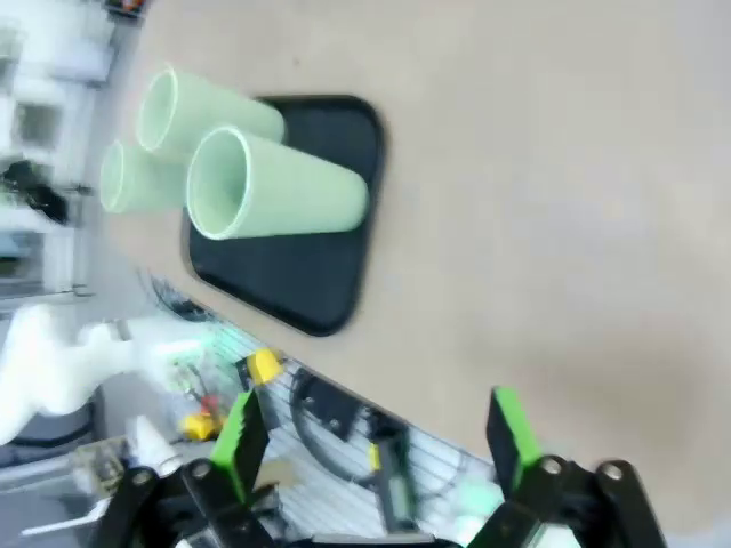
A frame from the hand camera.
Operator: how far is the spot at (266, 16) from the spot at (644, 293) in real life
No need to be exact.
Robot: About 0.57 m
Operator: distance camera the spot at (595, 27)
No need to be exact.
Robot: About 0.27 m
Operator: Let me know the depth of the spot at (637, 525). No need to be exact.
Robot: About 0.07 m
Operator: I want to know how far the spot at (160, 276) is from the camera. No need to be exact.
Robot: About 0.69 m
